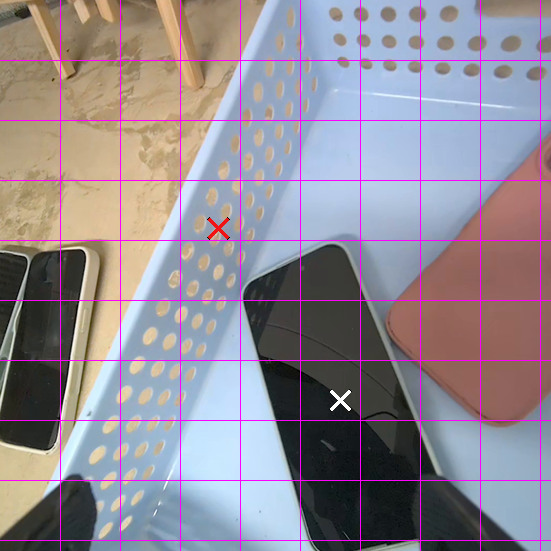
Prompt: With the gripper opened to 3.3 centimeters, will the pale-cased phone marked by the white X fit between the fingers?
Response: no

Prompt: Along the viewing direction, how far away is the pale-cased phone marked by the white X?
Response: about 19.3 centimeters

